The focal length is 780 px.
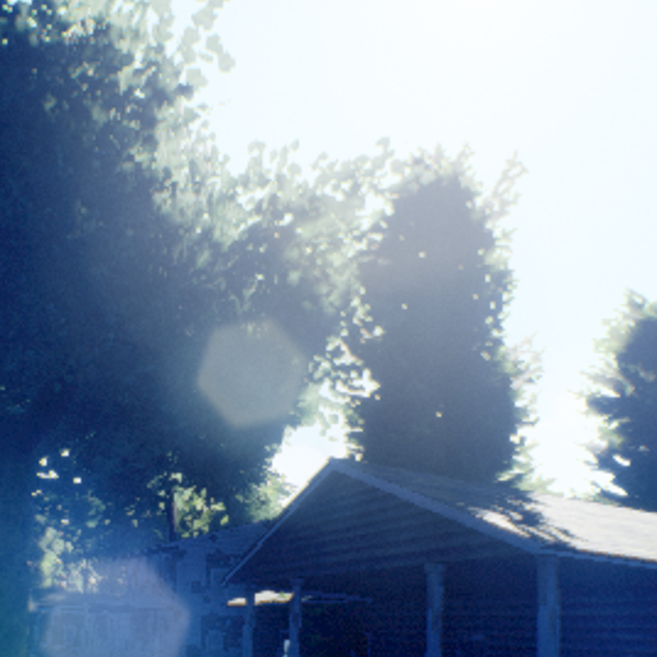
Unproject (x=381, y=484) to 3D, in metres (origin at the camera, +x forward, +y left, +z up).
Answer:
(14.30, -0.91, -2.87)

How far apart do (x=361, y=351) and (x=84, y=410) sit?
543 inches

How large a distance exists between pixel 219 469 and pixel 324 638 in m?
9.48

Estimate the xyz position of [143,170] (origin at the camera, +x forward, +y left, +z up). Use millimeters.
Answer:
(28592, 6689, 5401)

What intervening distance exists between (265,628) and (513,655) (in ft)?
43.1

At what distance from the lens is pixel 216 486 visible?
32.8 meters

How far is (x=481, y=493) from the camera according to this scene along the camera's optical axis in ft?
50.5

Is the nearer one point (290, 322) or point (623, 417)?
point (290, 322)

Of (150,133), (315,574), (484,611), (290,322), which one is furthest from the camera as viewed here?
(150,133)

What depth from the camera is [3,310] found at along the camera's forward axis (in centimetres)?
2368

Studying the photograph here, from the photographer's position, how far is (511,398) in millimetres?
26746

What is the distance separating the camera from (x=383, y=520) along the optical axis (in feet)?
48.8

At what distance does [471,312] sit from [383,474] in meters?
15.4

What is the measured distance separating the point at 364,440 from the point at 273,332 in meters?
4.91

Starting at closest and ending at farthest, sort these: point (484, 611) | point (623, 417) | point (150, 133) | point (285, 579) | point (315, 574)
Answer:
point (315, 574), point (285, 579), point (484, 611), point (150, 133), point (623, 417)

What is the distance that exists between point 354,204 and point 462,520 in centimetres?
1492

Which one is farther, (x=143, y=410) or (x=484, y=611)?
(x=143, y=410)

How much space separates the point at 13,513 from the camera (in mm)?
31249

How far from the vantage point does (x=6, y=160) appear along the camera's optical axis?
24.6m

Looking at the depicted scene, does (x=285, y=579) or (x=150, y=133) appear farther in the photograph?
(x=150, y=133)

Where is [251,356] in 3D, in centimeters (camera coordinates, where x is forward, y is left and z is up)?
(2999, 303, -119)

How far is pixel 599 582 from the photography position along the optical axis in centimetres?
1463

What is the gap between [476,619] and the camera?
63.1ft
